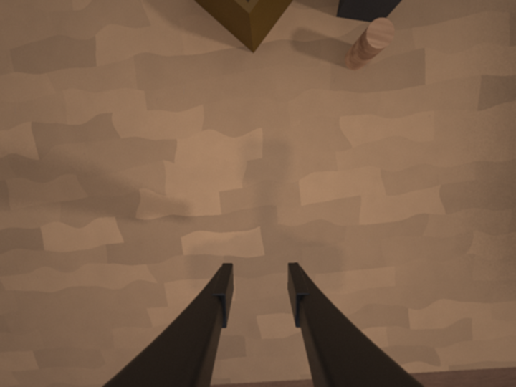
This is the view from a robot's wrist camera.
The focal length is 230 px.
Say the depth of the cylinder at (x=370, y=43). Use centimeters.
15.0cm

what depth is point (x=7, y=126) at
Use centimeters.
20.8cm

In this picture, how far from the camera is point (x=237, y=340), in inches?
9.5in

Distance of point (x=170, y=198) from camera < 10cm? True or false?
false

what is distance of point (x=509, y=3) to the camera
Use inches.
7.1in

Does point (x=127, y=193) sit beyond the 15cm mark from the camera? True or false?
true

